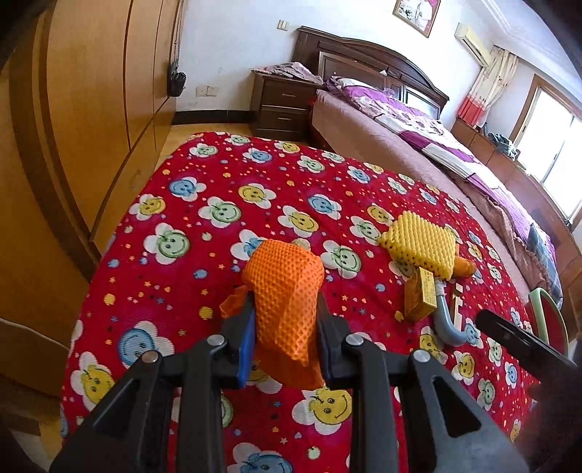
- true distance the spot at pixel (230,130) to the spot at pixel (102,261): 68.1 in
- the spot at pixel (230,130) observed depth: 62.3 in
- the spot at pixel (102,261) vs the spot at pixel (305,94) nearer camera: the spot at pixel (102,261)
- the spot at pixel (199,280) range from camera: 5.8 in
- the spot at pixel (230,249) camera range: 6.8 in
